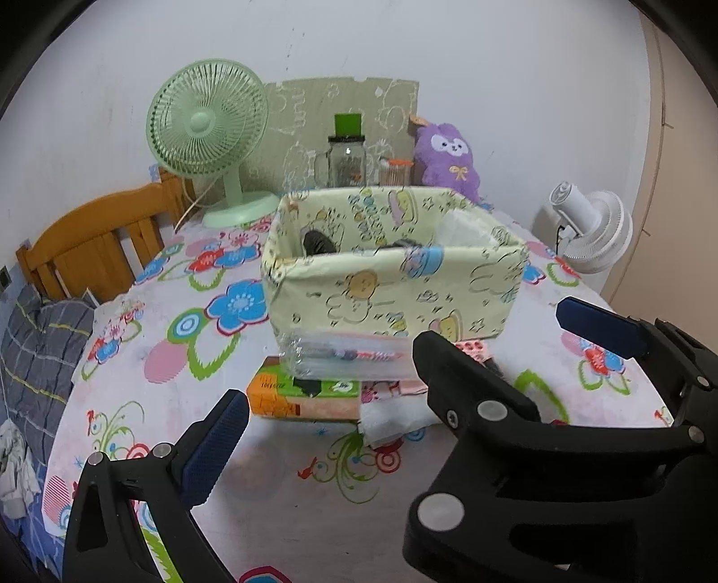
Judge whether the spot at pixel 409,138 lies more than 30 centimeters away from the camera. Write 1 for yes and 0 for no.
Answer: 1
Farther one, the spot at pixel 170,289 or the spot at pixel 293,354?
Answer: spot at pixel 170,289
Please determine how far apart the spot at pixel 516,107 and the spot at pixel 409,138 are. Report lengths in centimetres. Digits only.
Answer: 34.3
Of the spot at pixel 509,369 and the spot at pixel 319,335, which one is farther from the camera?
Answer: spot at pixel 509,369
